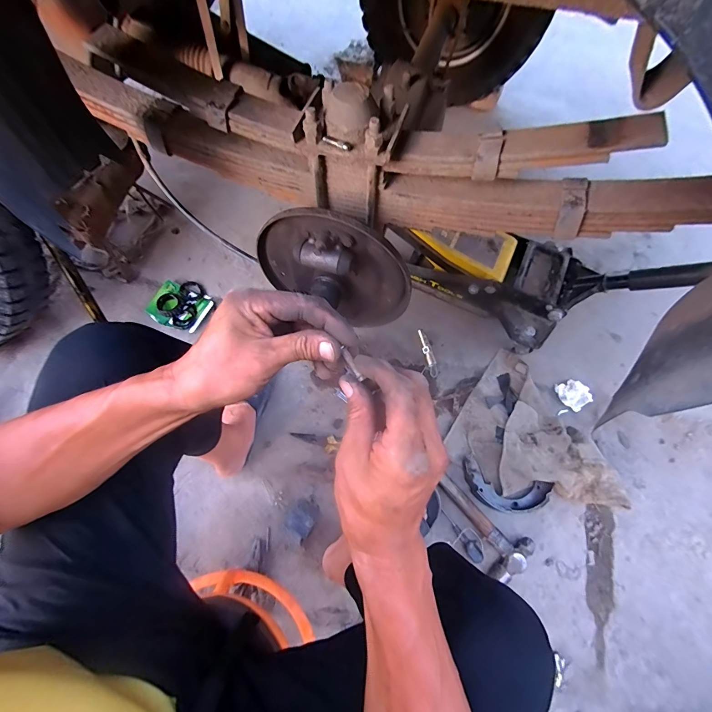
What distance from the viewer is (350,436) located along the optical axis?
24.7 cm

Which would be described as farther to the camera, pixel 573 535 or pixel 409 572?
pixel 573 535

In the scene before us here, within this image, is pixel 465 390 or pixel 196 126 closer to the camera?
pixel 196 126

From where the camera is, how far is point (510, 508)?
2.490 ft

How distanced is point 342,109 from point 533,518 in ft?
2.83

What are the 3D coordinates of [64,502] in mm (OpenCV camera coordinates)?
(-264, 133, 309)

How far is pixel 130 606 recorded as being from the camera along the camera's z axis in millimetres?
389

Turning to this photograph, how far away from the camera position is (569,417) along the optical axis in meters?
0.87

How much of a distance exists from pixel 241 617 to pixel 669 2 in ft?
2.34

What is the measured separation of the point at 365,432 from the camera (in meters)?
0.25

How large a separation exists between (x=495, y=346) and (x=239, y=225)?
864 mm

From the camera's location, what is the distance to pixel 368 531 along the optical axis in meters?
0.23

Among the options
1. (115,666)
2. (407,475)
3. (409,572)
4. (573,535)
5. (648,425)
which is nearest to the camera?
(407,475)

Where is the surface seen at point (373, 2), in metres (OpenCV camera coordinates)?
(0.052, -1.049, 1.012)

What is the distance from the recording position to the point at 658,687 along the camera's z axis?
26.53 inches

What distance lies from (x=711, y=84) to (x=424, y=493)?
240 millimetres

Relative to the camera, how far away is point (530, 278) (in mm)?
833

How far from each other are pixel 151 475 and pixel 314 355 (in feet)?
1.06

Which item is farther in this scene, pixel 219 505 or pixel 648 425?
pixel 648 425

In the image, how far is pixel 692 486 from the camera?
82.1 cm

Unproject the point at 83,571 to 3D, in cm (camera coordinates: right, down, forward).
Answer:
(-28.8, 22.8, 36.0)

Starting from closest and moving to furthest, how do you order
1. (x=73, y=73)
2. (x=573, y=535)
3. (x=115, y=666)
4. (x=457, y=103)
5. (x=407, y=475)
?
(x=407, y=475) → (x=115, y=666) → (x=73, y=73) → (x=573, y=535) → (x=457, y=103)

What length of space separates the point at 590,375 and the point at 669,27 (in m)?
0.94
